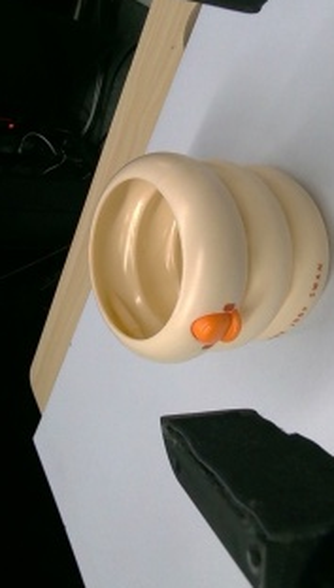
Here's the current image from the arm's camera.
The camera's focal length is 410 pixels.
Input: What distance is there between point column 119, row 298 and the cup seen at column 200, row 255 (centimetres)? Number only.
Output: 8.1
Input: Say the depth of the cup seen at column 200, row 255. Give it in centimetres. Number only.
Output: 16.7
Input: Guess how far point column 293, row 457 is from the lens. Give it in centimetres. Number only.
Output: 7.3
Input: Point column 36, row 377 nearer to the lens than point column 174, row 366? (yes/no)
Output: no
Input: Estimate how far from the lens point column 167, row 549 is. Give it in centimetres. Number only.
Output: 36.7
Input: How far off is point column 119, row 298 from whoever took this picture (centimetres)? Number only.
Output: 23.4
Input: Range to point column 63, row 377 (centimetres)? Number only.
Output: 49.8
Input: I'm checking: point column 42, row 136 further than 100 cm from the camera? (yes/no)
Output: yes
